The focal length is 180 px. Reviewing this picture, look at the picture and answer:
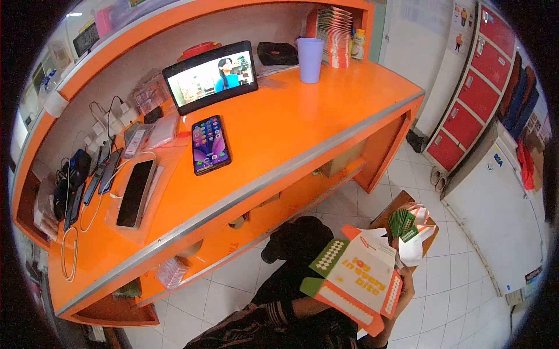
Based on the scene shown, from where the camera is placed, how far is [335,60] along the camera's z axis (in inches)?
22.16

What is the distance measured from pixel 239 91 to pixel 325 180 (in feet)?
2.63

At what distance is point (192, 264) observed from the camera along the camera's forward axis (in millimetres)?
871

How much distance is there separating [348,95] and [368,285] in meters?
0.83

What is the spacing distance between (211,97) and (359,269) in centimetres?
55.2

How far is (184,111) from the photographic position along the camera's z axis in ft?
1.47

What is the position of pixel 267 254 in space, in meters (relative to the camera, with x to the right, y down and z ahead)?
(-0.076, 0.361, 0.837)

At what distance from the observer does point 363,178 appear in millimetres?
1162

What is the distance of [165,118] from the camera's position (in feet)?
1.43

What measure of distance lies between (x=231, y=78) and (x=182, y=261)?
0.94 metres

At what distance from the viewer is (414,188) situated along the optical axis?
1166 mm

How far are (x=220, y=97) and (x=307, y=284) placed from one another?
50.9 cm

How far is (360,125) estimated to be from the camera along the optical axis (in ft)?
1.24

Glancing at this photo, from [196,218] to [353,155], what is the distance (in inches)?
39.53

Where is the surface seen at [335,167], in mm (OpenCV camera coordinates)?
(323, -87, 1077)

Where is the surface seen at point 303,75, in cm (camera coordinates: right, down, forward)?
(6.3, -32.2, 47.2)

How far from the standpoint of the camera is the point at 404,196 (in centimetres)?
70.6

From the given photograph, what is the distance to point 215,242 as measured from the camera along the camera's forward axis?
2.950 ft
